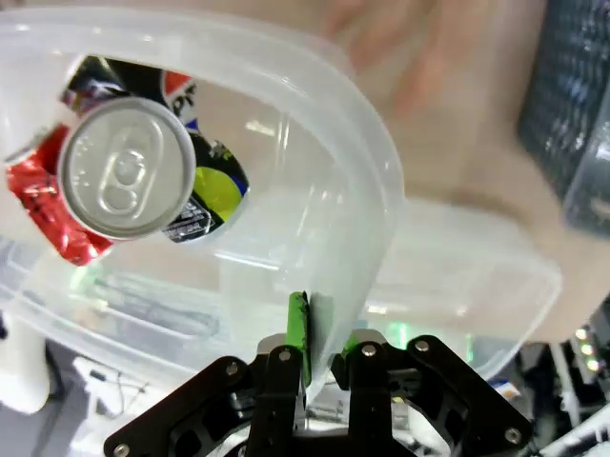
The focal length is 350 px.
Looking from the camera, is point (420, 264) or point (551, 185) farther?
point (420, 264)

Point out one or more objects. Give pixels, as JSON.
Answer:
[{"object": "silver-topped can", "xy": [124, 167]}]

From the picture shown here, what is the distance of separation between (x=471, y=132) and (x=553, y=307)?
323 mm

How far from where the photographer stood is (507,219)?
33.7 centimetres

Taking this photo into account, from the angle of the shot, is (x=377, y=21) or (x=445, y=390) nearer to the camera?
(x=445, y=390)

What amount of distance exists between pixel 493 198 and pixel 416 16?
198 mm

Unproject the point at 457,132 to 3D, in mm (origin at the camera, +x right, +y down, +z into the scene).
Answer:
(140, -95, 290)

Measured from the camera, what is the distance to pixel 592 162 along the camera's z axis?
0.17 meters

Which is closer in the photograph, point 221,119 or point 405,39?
point 405,39

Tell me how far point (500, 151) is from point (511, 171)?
27mm

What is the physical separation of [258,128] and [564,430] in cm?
181.8

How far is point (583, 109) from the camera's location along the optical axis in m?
0.17

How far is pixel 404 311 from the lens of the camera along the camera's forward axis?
17.67 inches

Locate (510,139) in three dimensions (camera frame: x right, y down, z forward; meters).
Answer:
(0.197, -0.093, 0.284)

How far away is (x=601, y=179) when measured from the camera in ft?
0.55

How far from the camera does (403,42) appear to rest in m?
0.25

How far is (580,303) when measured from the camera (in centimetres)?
40.3

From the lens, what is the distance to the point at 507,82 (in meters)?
0.25
